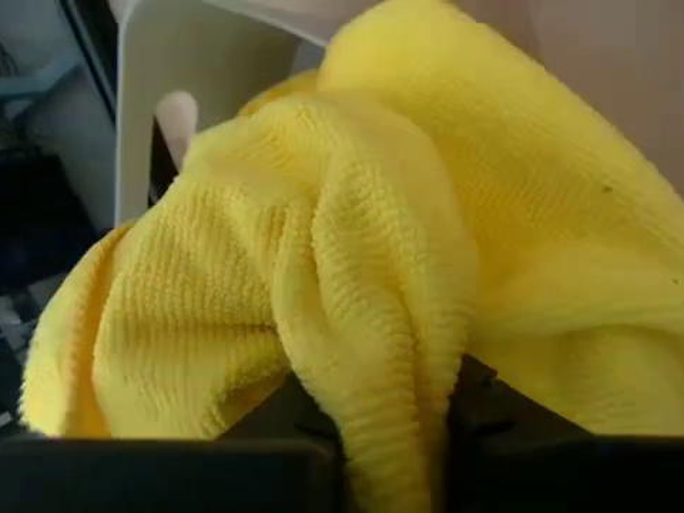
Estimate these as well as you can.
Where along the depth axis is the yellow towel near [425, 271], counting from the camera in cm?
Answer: 7.9
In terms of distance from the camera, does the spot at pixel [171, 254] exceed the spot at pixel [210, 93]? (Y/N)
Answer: N
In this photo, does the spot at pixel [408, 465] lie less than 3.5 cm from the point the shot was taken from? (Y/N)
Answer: N
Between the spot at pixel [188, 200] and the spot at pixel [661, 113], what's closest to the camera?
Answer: spot at pixel [188, 200]
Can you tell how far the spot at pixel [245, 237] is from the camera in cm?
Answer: 8.9
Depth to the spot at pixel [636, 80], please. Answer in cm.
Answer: 14.3
